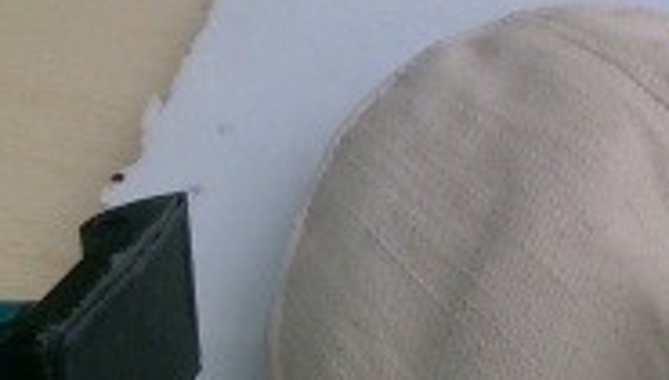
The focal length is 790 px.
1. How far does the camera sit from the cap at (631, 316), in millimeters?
Approximately 102mm.
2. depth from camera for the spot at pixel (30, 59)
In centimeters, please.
Approximately 22.3cm.
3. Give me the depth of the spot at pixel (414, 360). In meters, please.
Approximately 0.102m.
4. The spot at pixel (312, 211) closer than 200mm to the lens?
Yes.
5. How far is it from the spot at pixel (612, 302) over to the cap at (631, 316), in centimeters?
Approximately 0.3cm.
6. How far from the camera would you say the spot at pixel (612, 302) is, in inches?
Approximately 4.0in.
